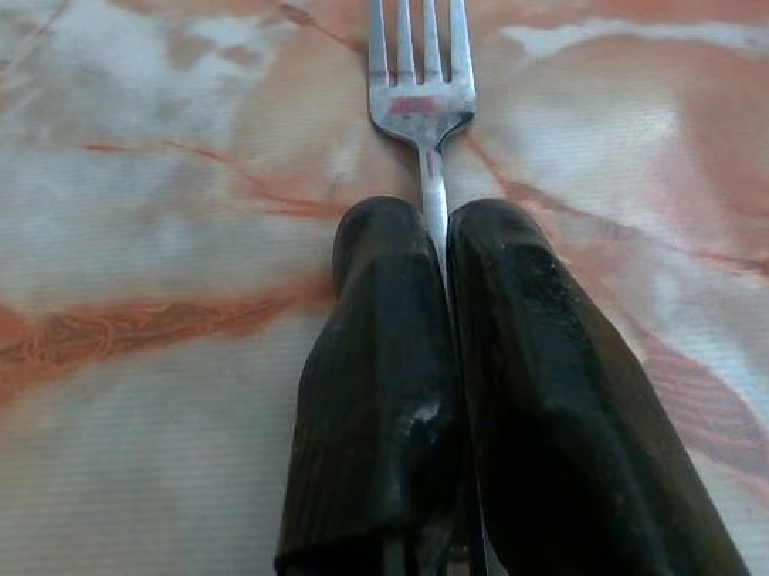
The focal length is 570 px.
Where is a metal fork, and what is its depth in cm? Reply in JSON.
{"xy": [413, 111], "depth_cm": 12.1}
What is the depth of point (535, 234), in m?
0.095
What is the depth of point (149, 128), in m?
0.130
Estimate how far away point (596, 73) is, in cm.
12.5
